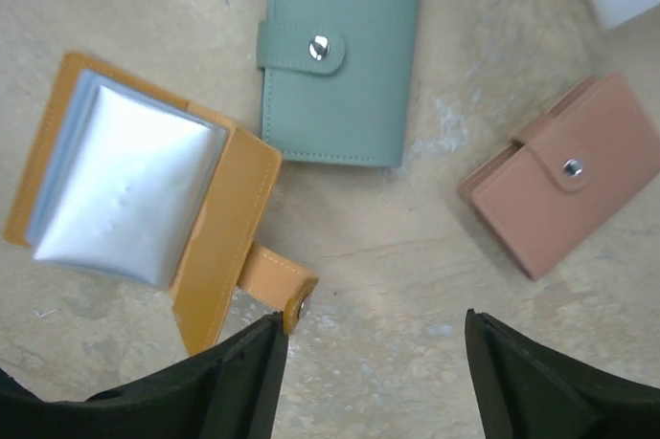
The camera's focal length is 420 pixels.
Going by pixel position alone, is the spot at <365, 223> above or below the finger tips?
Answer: above
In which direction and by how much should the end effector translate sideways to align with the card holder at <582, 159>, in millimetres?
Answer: right: 113
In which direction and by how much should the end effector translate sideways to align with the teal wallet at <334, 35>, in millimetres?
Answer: left: 19
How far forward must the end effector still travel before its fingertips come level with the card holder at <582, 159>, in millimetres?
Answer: 106
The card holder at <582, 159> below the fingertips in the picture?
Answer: no
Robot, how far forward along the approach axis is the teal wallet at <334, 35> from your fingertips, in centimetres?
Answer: 11.9
